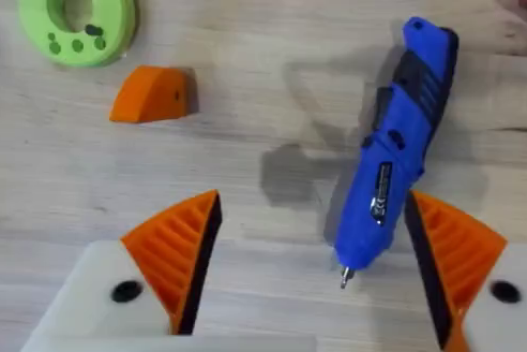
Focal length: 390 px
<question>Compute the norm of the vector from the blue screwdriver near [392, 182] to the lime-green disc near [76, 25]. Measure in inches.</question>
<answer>11.5</answer>
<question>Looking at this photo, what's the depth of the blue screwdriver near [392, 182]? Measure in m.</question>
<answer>0.305</answer>
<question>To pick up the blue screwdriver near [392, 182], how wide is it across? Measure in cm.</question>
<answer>5.3</answer>
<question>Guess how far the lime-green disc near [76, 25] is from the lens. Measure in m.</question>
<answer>0.327</answer>
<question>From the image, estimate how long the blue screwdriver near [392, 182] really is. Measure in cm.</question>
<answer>19.9</answer>
